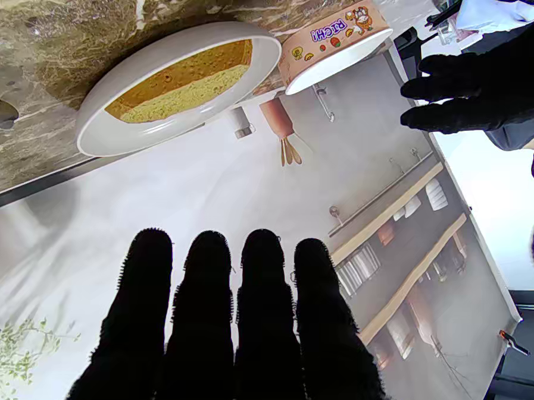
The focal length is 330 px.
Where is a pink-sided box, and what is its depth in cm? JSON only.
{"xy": [335, 42], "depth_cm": 45.4}
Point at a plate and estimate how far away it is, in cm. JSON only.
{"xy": [110, 137], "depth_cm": 37.5}
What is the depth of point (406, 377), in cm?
91.4
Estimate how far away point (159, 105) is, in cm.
35.2
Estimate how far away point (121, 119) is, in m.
0.334
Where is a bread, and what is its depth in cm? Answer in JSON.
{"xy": [200, 76], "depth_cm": 34.0}
